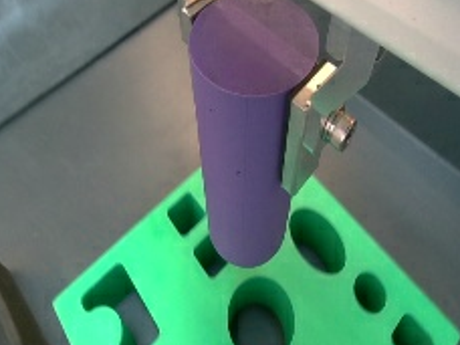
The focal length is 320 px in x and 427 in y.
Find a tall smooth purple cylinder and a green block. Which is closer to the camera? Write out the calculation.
Tall smooth purple cylinder: pixel (247, 51), depth ≈ 11.8 cm
Green block: pixel (356, 327), depth ≈ 24.2 cm
Compare the depths: 11.8 < 24.2
Closer: tall smooth purple cylinder
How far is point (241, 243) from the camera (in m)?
0.165
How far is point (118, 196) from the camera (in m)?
0.349
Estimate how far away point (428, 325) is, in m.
0.243
